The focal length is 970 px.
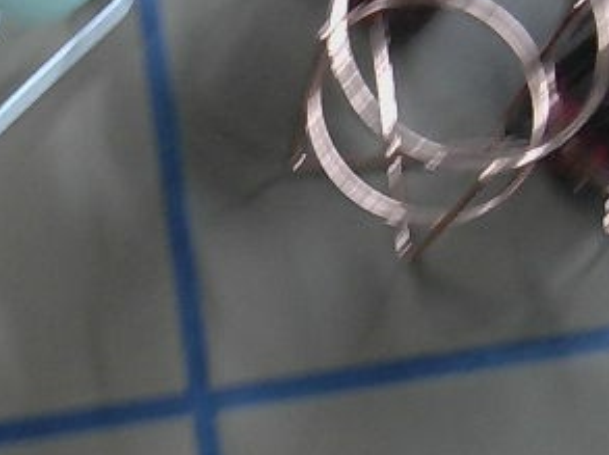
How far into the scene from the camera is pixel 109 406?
36.6 centimetres

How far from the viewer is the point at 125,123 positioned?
0.39m

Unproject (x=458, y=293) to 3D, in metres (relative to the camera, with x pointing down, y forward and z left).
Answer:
(0.027, 0.392, -0.061)

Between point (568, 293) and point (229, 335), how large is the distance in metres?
0.14

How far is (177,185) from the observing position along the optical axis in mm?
390

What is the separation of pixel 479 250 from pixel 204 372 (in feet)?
0.40

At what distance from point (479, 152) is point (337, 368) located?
4.19 inches

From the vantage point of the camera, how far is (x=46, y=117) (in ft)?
1.28

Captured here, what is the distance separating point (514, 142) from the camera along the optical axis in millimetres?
409

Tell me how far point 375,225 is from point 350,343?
4.9cm

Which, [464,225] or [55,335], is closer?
[55,335]

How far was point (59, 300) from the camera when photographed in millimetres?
374

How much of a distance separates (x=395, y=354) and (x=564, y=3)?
16.5 centimetres

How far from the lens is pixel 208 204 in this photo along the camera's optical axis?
15.33 inches

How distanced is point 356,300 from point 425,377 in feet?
0.13

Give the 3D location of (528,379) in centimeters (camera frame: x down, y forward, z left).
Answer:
(6.0, 38.7, -8.9)

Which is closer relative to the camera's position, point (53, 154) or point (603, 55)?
point (603, 55)

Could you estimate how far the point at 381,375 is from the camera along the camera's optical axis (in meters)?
0.38

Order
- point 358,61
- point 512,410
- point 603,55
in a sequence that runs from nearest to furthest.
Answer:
point 603,55
point 512,410
point 358,61

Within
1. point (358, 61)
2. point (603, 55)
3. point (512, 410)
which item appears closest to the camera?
point (603, 55)

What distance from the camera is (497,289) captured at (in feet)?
1.29

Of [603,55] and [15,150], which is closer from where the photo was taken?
[603,55]

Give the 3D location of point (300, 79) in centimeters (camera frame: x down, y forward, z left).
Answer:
(-6.0, 40.5, 0.2)
